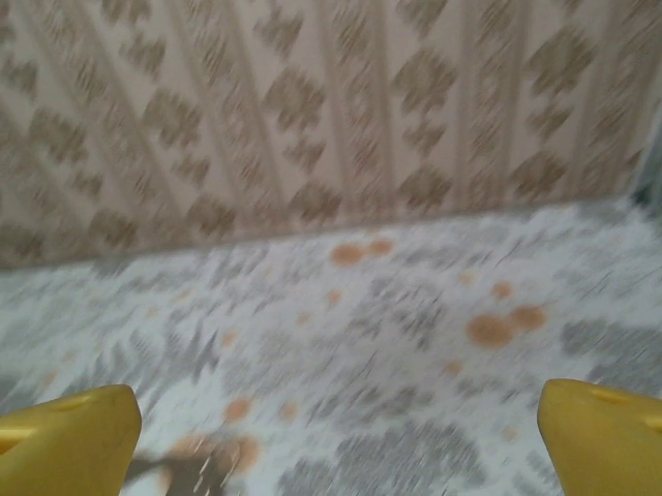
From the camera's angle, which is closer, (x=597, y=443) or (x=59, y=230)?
(x=597, y=443)

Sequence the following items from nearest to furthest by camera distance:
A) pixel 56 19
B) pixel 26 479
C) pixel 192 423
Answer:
pixel 26 479 < pixel 192 423 < pixel 56 19

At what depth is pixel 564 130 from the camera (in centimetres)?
47.4

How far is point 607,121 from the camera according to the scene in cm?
46.7

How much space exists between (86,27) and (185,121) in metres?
0.124

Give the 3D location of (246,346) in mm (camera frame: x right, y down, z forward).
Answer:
(-86, 98, 400)

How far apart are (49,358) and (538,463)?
47.1 centimetres

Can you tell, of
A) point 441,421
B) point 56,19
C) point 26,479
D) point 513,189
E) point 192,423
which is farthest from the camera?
point 513,189

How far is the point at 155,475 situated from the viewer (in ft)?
1.036

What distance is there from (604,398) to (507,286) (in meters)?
0.356

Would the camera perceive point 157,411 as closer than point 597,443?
No

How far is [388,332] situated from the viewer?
0.389m

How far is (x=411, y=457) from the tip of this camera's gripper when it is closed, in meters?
0.246

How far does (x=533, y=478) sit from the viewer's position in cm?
27.8

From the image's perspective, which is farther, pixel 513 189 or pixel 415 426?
pixel 513 189

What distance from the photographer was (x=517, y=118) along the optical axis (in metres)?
0.462

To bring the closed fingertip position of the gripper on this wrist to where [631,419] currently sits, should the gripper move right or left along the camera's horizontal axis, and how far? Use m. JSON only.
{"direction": "right", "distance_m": 0.051}

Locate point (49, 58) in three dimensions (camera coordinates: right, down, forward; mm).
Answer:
(-296, -197, 415)

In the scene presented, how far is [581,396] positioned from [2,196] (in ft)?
2.170

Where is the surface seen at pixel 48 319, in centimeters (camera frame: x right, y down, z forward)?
(-33.6, 8.5, 47.0)

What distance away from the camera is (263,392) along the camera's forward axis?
359 mm

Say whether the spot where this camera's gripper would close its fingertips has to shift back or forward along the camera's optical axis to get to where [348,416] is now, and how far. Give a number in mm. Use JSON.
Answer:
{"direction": "forward", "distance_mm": 238}

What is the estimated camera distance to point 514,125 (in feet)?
1.534

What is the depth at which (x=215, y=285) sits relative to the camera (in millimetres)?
474

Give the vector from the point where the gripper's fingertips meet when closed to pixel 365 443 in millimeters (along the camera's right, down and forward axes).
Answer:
(23, 117, 219)

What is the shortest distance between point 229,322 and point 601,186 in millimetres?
494

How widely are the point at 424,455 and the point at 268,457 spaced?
0.395 ft
